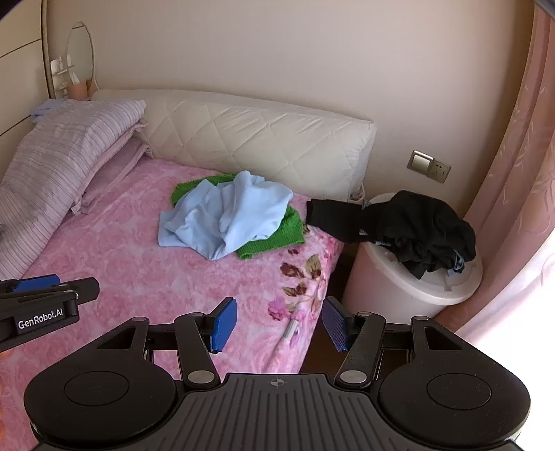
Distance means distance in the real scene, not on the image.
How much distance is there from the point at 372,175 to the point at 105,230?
0.992 metres

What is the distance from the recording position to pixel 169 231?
0.734m

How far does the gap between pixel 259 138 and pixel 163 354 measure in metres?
0.708

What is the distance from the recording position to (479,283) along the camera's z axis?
61.0cm

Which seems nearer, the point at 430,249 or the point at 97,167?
the point at 430,249

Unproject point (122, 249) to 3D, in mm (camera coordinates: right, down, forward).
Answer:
(-450, 33, 692)

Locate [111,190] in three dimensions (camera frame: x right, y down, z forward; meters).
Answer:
(-0.638, -0.188, 0.879)

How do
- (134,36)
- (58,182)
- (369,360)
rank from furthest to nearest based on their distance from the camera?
(134,36) > (58,182) > (369,360)

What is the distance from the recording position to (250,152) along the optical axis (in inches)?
33.92

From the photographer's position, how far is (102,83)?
3.604ft

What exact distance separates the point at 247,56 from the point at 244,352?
3.241 ft

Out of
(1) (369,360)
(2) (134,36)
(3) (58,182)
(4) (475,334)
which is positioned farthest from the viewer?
(2) (134,36)

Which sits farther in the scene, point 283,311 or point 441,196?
point 441,196

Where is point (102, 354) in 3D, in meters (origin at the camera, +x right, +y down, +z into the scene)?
(-0.050, 0.034, 0.059)

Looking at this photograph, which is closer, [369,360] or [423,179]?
[369,360]

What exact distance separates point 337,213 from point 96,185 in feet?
2.892

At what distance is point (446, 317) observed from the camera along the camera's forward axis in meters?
0.714

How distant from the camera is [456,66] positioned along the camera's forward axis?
556mm

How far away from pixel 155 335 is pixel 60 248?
0.890m

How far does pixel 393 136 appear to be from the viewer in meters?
0.820

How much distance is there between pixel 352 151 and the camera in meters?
0.784

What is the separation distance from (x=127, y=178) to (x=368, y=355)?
1104mm

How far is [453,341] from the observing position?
6.5cm
